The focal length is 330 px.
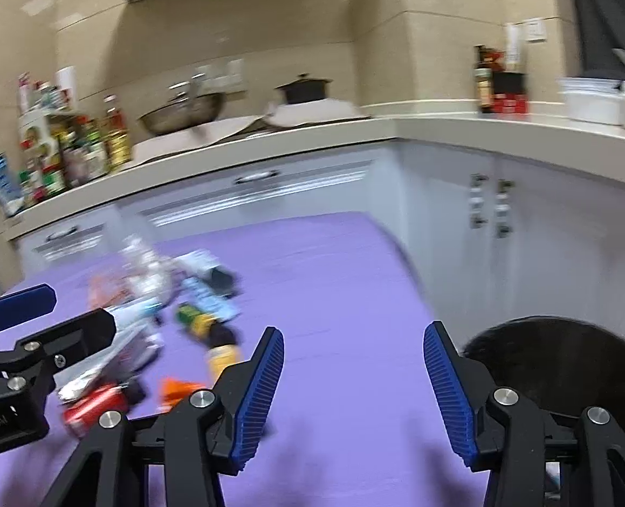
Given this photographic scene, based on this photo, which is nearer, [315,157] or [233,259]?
[233,259]

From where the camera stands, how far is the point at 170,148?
34.20 inches

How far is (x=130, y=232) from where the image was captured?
0.814 metres

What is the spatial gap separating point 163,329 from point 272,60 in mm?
1304

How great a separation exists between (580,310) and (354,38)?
135.7 cm

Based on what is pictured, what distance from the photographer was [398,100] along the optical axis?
104.3 cm

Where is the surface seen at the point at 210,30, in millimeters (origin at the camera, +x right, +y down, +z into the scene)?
(-462, -931, 1125)

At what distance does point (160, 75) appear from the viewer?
3.754 feet

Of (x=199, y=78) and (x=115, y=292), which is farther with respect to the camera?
(x=199, y=78)

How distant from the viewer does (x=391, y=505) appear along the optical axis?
0.116 metres

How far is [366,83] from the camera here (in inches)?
49.40

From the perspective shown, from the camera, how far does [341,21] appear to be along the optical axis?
1.226 m

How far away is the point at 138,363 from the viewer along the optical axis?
230 millimetres

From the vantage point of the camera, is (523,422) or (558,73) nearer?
(523,422)

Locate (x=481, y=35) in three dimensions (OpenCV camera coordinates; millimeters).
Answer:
(582, -793, 885)

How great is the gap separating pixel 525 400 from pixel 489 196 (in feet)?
2.037

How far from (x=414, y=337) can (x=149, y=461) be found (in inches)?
7.72

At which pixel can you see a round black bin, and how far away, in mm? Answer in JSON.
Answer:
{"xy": [580, 375], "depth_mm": 320}
